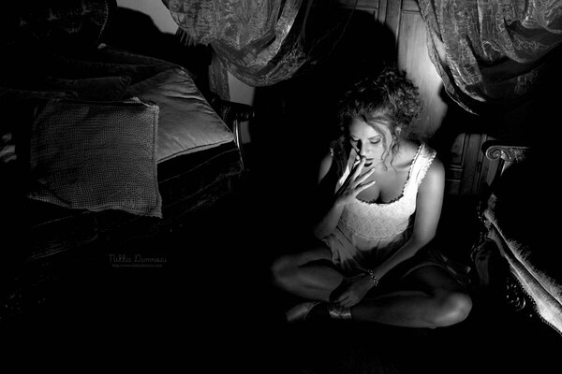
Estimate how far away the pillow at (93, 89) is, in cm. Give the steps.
Endpoints: (47, 86), (128, 86)
True span ≈ 34.5 cm
Apparent span = 128 − 47 = 81 px
Focal length ≈ 470 px
Depth = focal length × true span ÷ apparent span = 470 × 34.5 ÷ 81 = 200.2 cm
